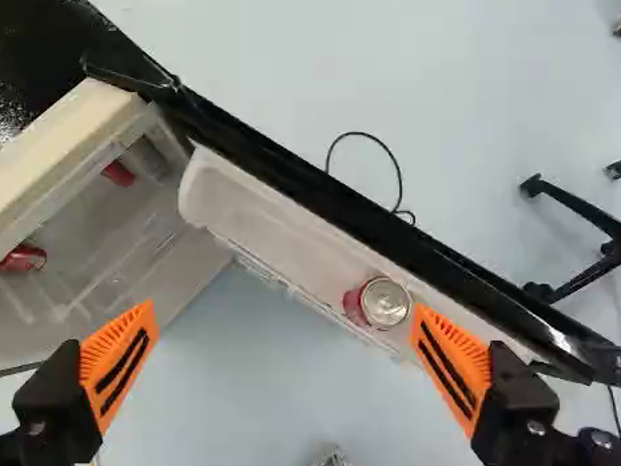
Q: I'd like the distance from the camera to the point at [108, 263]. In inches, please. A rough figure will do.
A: 27 in.
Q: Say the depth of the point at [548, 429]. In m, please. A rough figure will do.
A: 0.11 m.
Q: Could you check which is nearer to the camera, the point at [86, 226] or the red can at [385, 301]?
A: The red can at [385, 301].
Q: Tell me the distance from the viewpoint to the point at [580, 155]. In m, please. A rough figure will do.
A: 1.27 m.
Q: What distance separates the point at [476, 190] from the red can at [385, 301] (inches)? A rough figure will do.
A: 40 in.
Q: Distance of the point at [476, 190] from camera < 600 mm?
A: Nope.
